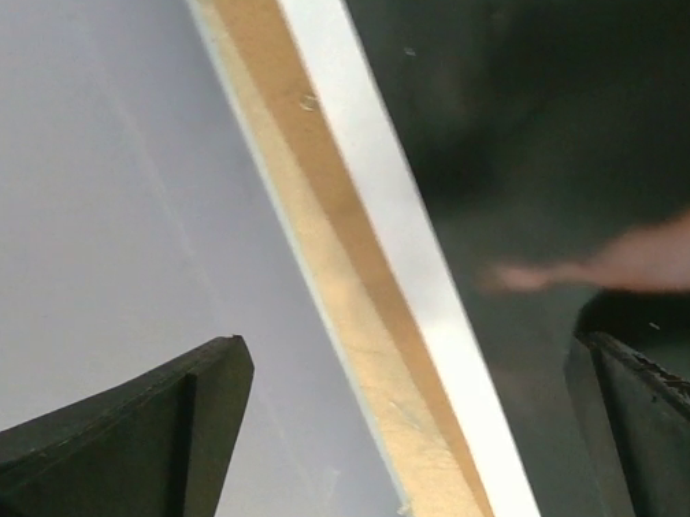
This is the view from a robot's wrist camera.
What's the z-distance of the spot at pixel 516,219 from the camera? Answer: Roughly 13.9 centimeters
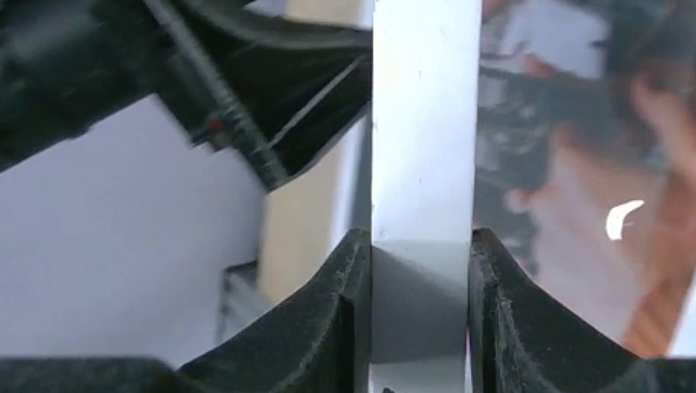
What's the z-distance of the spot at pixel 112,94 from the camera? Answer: Roughly 25.2 centimeters
